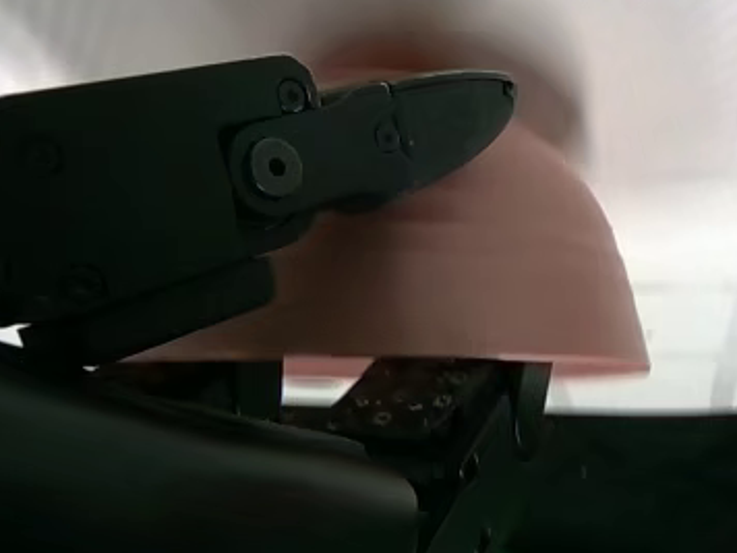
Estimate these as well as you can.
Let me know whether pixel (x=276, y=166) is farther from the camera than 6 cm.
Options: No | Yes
Yes

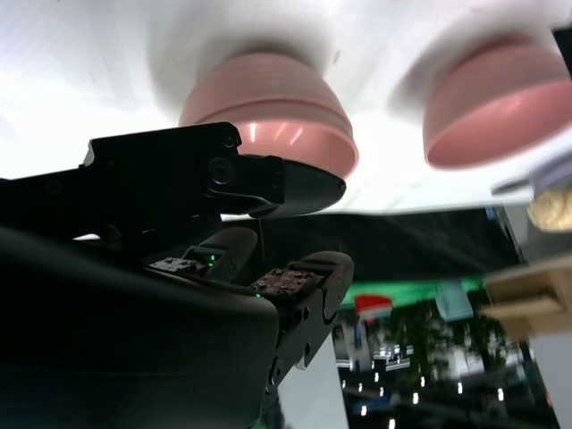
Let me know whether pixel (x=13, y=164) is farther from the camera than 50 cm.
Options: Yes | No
No

